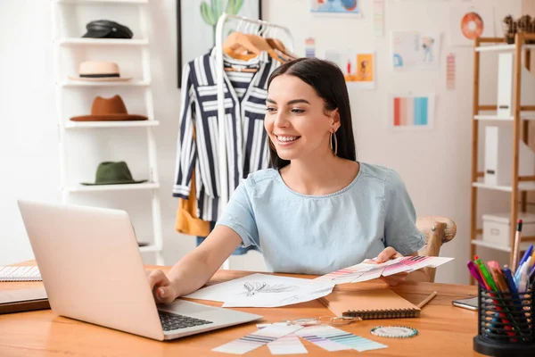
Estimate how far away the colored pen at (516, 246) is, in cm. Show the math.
Edges: (520, 218), (513, 273)
Physical size parallel to the image plane: about 9.3 cm
Size in pixels = sqrt((520 - 513)^2 + (273 - 218)^2) = 55 px
Focal length: about 720 px
Depth = focal length * physical size / size in pixels = 720 * 9.3 / 55 = 121.7 cm
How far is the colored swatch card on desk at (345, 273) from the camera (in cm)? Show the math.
Edges: (315, 279), (384, 269)
Physical size parallel to the image plane: about 14.6 cm
Size in pixels = sqrt((384 - 315)^2 + (279 - 269)^2) = 70 px
Depth = focal length * physical size / size in pixels = 720 * 14.6 / 70 = 150.2 cm
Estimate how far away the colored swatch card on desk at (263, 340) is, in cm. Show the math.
Edges: (212, 350), (301, 326)
Physical size parallel to the image plane: about 16.0 cm
Size in pixels = sqrt((301 - 212)^2 + (350 - 326)^2) = 92 px
Depth = focal length * physical size / size in pixels = 720 * 16.0 / 92 = 125.2 cm
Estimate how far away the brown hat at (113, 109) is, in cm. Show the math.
Edges: (69, 119), (147, 117)
Physical size parallel to the image plane: about 36.9 cm
Size in pixels = sqrt((147 - 69)^2 + (119 - 117)^2) = 78 px
Depth = focal length * physical size / size in pixels = 720 * 36.9 / 78 = 340.6 cm
